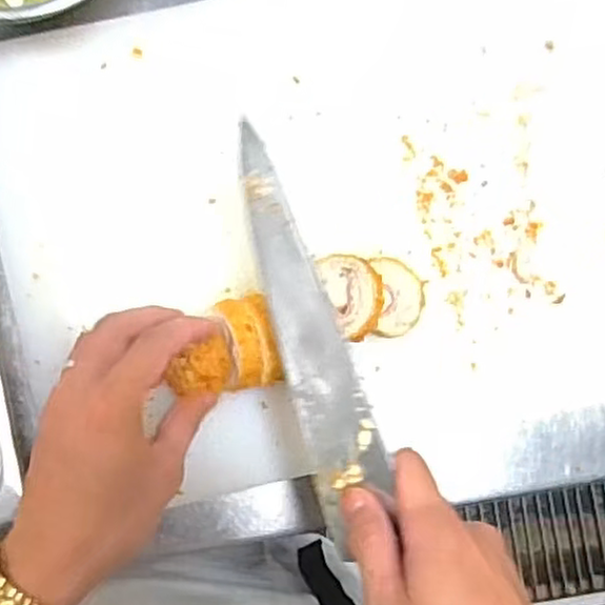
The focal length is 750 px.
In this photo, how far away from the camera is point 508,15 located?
1.699ft

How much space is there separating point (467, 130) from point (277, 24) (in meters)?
0.14

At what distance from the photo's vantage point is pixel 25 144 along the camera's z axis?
47.4 cm

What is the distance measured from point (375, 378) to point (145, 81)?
24.1cm

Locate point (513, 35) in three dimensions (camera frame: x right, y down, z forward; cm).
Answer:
(13.7, -17.3, 51.5)

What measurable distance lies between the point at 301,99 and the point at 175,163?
0.09m

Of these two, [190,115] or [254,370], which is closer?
[254,370]

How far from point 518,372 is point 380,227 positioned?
0.13 metres

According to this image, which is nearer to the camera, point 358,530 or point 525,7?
point 358,530

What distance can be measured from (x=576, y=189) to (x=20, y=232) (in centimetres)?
35.9

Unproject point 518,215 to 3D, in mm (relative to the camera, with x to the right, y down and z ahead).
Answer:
(139, -55, 499)

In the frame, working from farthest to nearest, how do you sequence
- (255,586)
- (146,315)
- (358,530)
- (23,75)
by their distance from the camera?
(255,586) > (23,75) > (146,315) > (358,530)

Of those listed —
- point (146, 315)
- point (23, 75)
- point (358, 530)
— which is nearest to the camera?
point (358, 530)

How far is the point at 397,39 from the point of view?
513 millimetres

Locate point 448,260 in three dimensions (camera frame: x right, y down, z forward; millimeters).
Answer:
(93, -26, 488)

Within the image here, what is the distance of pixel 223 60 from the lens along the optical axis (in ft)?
1.62

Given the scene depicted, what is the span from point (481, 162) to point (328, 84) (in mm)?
111

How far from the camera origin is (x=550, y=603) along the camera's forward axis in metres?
1.39

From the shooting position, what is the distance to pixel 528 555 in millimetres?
1381

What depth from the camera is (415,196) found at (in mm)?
492

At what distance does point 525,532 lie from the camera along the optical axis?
54.51 inches

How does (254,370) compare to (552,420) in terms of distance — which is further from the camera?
(552,420)

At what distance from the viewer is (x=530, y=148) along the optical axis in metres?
0.51
